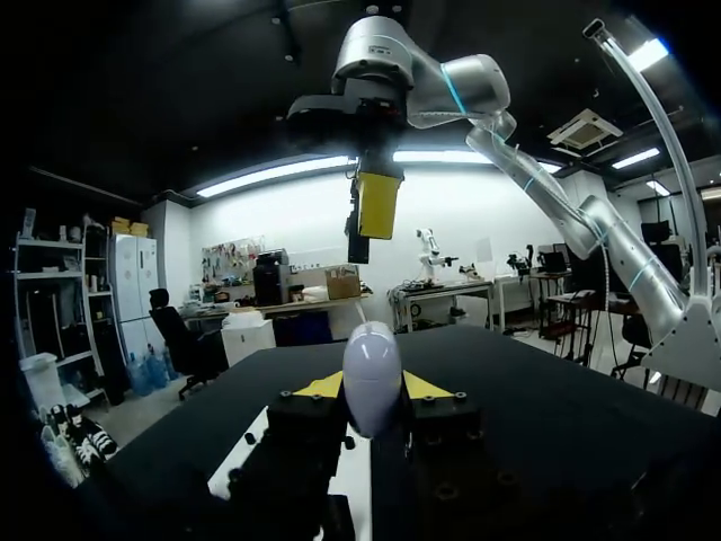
### From this photo, how wide is the box at (344,276) in centimeters? Number only.
33

### please estimate depth for the box at (344,276)
Use centimeters. Number only.
247

